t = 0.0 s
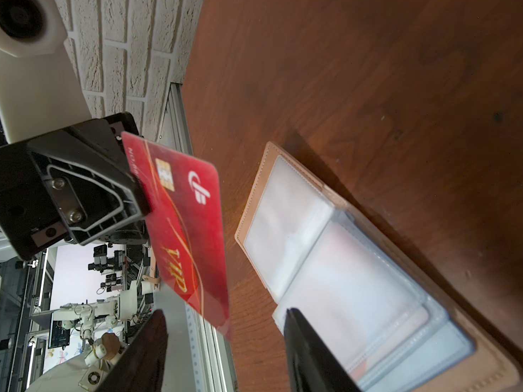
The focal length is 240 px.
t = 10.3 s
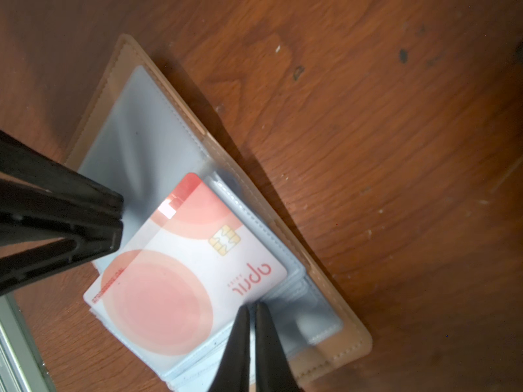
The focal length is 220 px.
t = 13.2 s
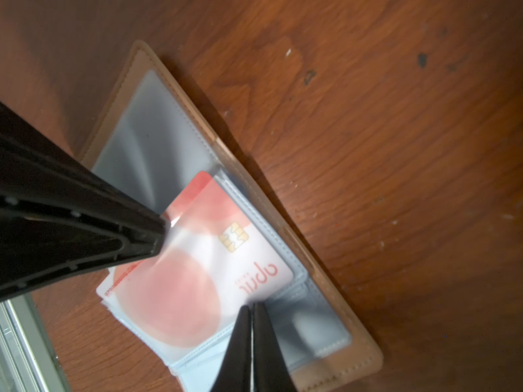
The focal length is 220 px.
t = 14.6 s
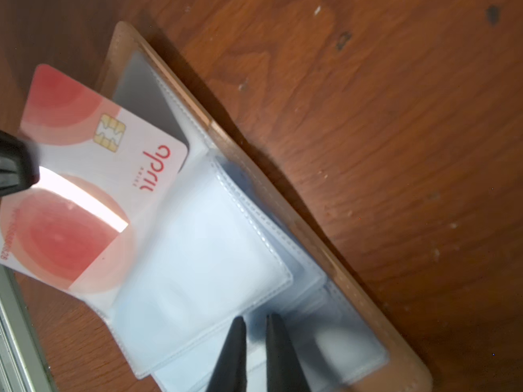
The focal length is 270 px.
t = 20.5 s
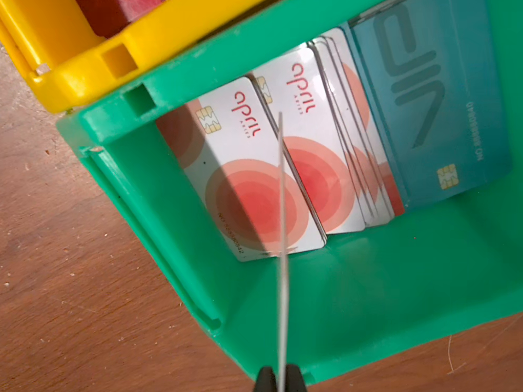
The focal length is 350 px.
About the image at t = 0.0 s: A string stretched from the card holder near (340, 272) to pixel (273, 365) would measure 12.4 cm.
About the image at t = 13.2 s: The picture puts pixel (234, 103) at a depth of 9.3 cm.
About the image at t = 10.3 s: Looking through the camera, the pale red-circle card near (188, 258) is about 10.1 cm away.
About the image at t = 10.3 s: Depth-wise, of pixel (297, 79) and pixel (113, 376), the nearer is pixel (297, 79).
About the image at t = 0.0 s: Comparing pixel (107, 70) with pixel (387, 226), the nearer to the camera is pixel (387, 226).
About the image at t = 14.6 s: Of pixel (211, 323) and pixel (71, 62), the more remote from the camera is pixel (71, 62).
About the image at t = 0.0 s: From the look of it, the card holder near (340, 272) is 15.3 cm from the camera.
